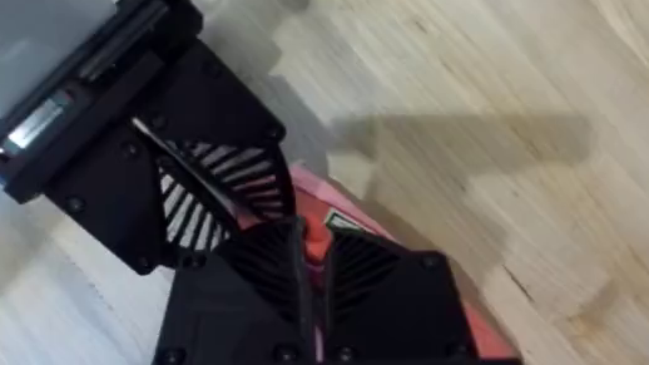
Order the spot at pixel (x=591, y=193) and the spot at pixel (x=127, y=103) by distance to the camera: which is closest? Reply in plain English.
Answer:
The spot at pixel (x=127, y=103) is nearer the lens.
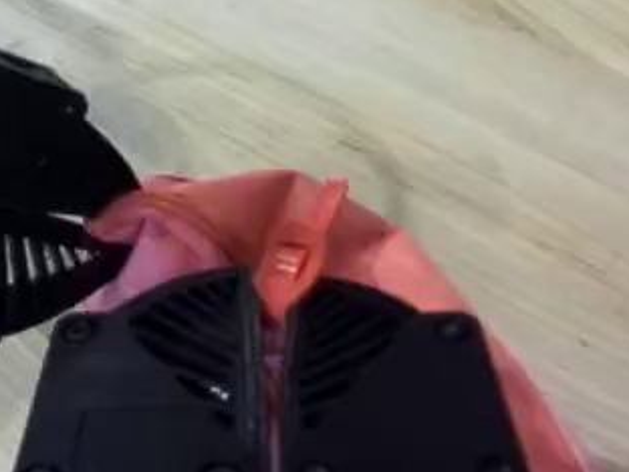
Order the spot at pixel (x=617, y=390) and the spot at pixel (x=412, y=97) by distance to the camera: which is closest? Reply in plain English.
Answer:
The spot at pixel (x=617, y=390) is nearer the lens.
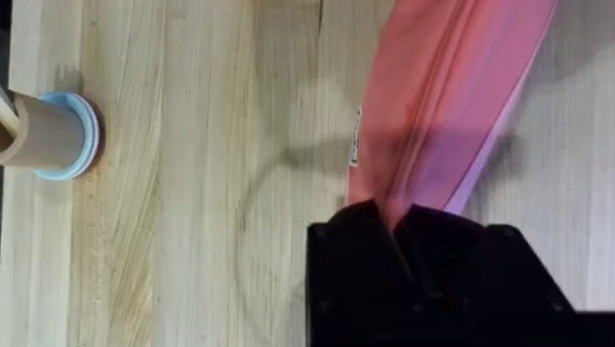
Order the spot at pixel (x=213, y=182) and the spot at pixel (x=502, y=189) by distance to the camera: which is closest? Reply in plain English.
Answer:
The spot at pixel (x=502, y=189) is nearer the lens.
